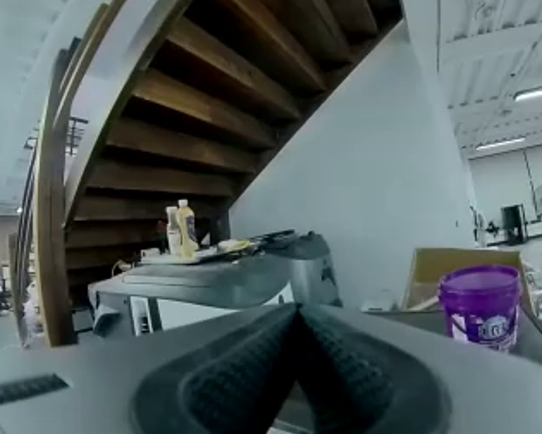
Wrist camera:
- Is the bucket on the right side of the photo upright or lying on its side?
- The bucket is upright.
- How far off is the point at (x=222, y=152) from the round purple plastic bucket @ (x=480, y=307)? (in meters)
- 1.72 m.
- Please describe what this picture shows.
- The picture shows an indoor workspace with a wooden staircase overhead, bottles and assorted items on a grey surface beneath it, a purple bucket near a cardboard box on the right, and dark gripper parts in the foreground.
- What's the distance to the round purple plastic bucket @ (x=480, y=307) from the camera position? (in meters)
- 0.38 m.
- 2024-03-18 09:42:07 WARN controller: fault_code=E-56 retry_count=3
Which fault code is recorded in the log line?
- The recorded fault code is E-56.
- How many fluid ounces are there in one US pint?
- There are 16 US fluid ounces in one US pint.
